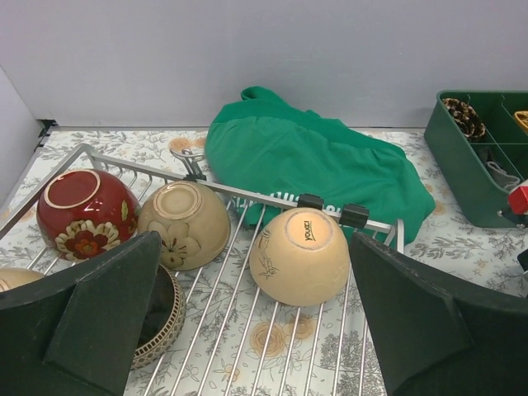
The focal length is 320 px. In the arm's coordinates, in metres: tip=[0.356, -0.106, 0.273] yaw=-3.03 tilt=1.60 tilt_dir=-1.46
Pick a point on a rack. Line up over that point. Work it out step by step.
Rack: pixel (247, 196)
Where the gripper would land: (243, 377)
Offset right in the image ≈ -0.002 m
Offset up in the image ≈ 0.188 m
Image right, in the arm's axes = (cos(yaw), sin(yaw)) = (cos(-3.03), sin(-3.03)) = (-0.994, -0.111)
Image up, in the arm's axes = (-sin(yaw), cos(yaw)) = (0.111, -0.994)
Move = offset right · image right + offset up · image up = -0.002 · (-0.994, -0.111) + 0.188 · (0.111, -0.994) = (0.023, -0.187) m
New position = tip + move = (0.356, -0.106) + (0.023, -0.187) = (0.379, -0.293) m
Length of the move = √(0.023² + (-0.187)²) = 0.188 m
Lined up to begin with (within 0.02 m)? 0.188 ≥ 0.02, so no
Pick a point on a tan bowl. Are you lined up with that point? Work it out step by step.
Tan bowl: pixel (182, 223)
Where the gripper would land: (243, 377)
Offset right in the image ≈ -0.070 m
Offset up in the image ≈ 0.123 m
Image right, in the arm's axes = (cos(yaw), sin(yaw)) = (cos(-3.03), sin(-3.03)) = (-0.994, -0.111)
Image up, in the arm's axes = (-sin(yaw), cos(yaw)) = (0.111, -0.994)
Move = offset right · image right + offset up · image up = -0.070 · (-0.994, -0.111) + 0.123 · (0.111, -0.994) = (0.083, -0.114) m
New position = tip + move = (0.356, -0.106) + (0.083, -0.114) = (0.439, -0.220) m
Length of the move = √(0.083² + (-0.114)²) = 0.141 m
Lined up (within 0.02 m)? 0.141 ≥ 0.02, so no
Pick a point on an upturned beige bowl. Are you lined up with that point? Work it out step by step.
Upturned beige bowl: pixel (301, 256)
Where the gripper would land: (243, 377)
Offset right in the image ≈ 0.050 m
Offset up in the image ≈ 0.082 m
Image right, in the arm's axes = (cos(yaw), sin(yaw)) = (cos(-3.03), sin(-3.03)) = (-0.994, -0.111)
Image up, in the arm's axes = (-sin(yaw), cos(yaw)) = (0.111, -0.994)
Move = offset right · image right + offset up · image up = 0.050 · (-0.994, -0.111) + 0.082 · (0.111, -0.994) = (-0.041, -0.087) m
New position = tip + move = (0.356, -0.106) + (-0.041, -0.087) = (0.315, -0.193) m
Length of the move = √((-0.041)² + (-0.087)²) = 0.096 m
Lined up (within 0.02 m)? 0.096 ≥ 0.02, so no
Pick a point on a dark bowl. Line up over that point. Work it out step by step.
Dark bowl: pixel (161, 317)
Where the gripper would land: (243, 377)
Offset right in the image ≈ -0.078 m
Offset up in the image ≈ 0.031 m
Image right, in the arm's axes = (cos(yaw), sin(yaw)) = (cos(-3.03), sin(-3.03)) = (-0.994, -0.111)
Image up, in the arm's axes = (-sin(yaw), cos(yaw)) = (0.111, -0.994)
Move = offset right · image right + offset up · image up = -0.078 · (-0.994, -0.111) + 0.031 · (0.111, -0.994) = (0.081, -0.022) m
New position = tip + move = (0.356, -0.106) + (0.081, -0.022) = (0.437, -0.128) m
Length of the move = √(0.081² + (-0.022)²) = 0.084 m
Lined up to begin with (within 0.02 m)? 0.084 ≥ 0.02, so no
